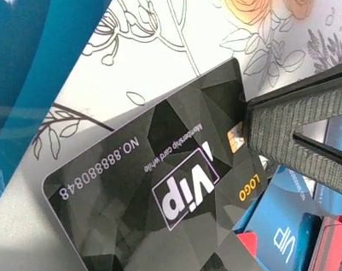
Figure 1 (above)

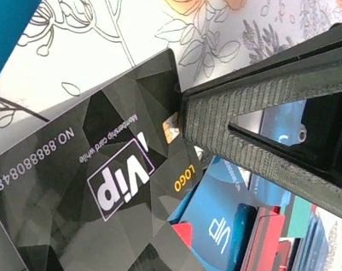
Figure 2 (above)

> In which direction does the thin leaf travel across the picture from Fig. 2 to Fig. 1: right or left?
right
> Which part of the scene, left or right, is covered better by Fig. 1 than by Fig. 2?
left
